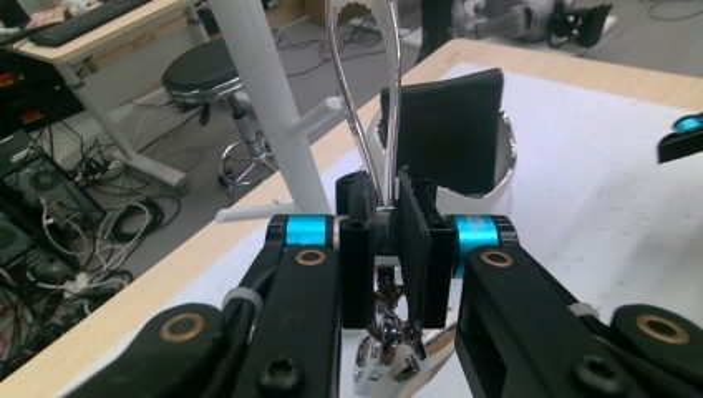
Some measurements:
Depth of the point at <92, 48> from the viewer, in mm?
Around 1070 mm.

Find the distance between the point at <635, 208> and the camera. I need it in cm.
Around 33.4 cm.

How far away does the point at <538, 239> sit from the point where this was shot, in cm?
Around 32.8 cm.

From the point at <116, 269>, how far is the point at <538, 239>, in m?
Around 1.365 m.

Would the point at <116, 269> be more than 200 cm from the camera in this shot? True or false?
False.

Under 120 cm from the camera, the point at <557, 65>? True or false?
True.

